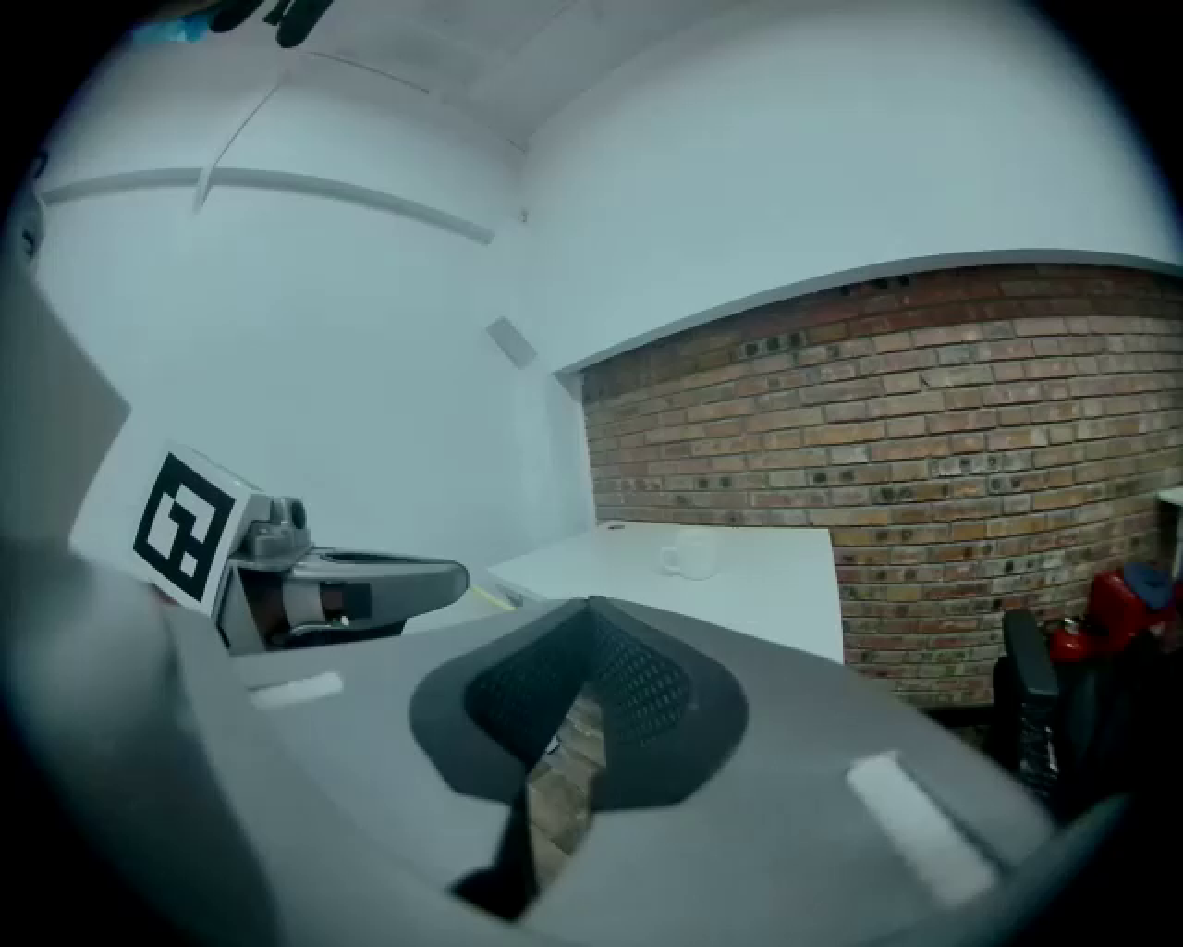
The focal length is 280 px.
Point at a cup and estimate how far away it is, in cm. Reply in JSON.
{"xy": [692, 557], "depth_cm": 55.2}
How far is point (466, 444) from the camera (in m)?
1.01
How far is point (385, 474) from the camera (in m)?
0.80
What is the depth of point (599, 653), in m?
0.09
